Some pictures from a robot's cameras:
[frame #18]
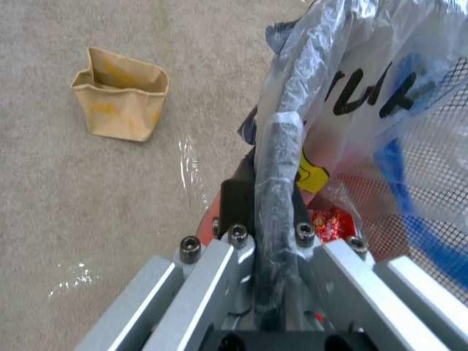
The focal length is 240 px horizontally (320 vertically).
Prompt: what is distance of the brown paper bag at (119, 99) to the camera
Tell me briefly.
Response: Estimated at 46.4cm.

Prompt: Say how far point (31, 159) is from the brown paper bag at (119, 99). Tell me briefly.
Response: Straight line: 17.2cm.

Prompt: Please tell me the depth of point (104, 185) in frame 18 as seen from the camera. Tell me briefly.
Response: Close to 44.7cm.

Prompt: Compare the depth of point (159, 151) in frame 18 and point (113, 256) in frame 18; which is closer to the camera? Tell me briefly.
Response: Point (113, 256) in frame 18 sits closer.

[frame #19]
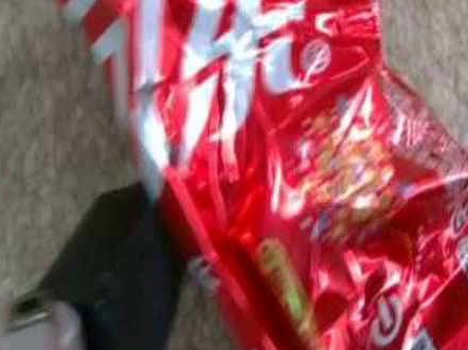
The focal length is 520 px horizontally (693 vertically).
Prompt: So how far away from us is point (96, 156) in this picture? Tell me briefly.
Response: Estimated at 12.5cm.

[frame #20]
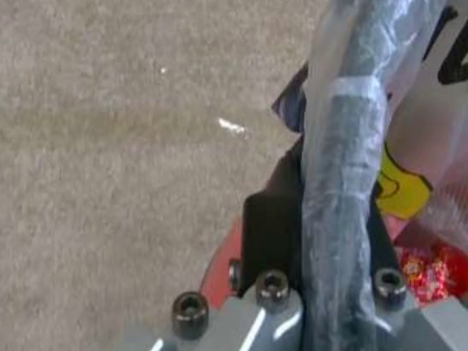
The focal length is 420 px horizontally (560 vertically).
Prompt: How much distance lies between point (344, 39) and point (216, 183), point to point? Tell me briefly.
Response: That's roughly 39.2cm.

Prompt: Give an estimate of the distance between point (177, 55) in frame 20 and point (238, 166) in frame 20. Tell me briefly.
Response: Looks like 15.2cm.

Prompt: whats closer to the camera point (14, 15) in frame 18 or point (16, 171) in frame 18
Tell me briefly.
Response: Looks like point (16, 171) in frame 18.

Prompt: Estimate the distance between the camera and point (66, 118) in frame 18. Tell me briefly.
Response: Approximately 47.0cm.

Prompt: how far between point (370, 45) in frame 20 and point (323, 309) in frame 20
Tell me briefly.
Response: Around 5.0cm, point to point.

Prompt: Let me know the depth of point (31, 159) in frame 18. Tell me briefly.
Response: 42.7cm, roughly.

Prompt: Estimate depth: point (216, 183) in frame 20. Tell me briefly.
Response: It's roughly 49.3cm from the lens.

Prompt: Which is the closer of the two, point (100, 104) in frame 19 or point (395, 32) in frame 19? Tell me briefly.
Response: Point (100, 104) in frame 19 is closer to the camera.

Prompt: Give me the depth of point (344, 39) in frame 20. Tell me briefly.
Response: Approximately 10.6cm.

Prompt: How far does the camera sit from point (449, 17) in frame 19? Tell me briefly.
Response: The depth is 15.8cm.

